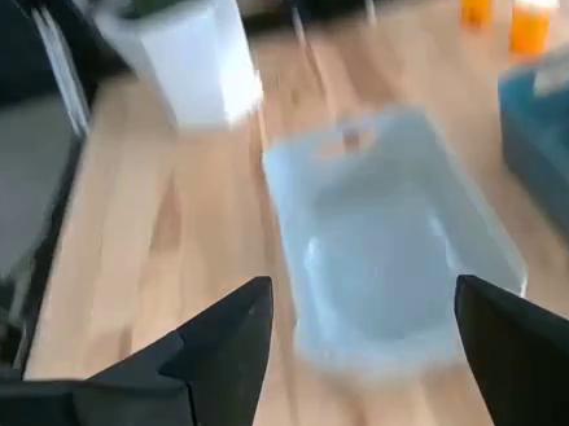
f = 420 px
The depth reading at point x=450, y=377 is 10.9 inches.
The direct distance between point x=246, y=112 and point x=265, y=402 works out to 13.2 inches.
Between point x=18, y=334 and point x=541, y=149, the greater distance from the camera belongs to point x=18, y=334.
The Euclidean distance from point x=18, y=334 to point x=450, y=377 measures 13.8 inches.
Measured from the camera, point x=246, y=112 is 20.3 inches away.
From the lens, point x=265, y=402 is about 11.9 inches away.
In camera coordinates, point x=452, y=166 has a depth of 11.6 inches.
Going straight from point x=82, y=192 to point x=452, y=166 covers 15.9 inches.
